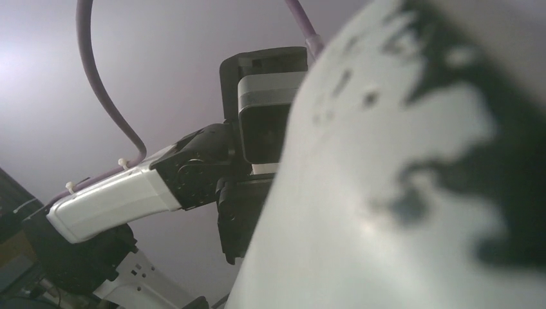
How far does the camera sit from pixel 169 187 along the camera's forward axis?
25.7 cm

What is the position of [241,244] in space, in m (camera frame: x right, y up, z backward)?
(-0.018, -0.055, -0.173)

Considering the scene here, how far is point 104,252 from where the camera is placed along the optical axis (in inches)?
14.10

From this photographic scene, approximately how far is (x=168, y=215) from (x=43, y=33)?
0.486 m

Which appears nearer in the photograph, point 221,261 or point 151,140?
point 151,140

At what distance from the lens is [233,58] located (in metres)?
0.210

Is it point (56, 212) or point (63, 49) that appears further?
point (63, 49)

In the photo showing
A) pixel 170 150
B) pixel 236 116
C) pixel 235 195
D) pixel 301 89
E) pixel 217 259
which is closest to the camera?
pixel 301 89

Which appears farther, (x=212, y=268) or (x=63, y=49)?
(x=212, y=268)

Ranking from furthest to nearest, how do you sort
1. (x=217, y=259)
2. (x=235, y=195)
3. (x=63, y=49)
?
(x=217, y=259) → (x=63, y=49) → (x=235, y=195)

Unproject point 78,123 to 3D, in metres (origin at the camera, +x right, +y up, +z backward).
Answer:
(-0.443, 0.074, -0.641)

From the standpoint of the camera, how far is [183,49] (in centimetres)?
62.9

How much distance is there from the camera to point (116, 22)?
59.8 centimetres

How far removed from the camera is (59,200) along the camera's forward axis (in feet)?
1.065

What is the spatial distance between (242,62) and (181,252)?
2.144ft

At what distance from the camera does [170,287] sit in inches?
16.00

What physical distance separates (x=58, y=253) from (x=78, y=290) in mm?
59

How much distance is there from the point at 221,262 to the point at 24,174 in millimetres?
521

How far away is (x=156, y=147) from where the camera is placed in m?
0.669

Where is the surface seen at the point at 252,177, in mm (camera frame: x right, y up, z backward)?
(-11, -13, -166)

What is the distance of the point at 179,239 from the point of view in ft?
2.368

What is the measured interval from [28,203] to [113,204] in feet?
1.821

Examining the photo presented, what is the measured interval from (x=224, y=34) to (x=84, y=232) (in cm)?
49.7
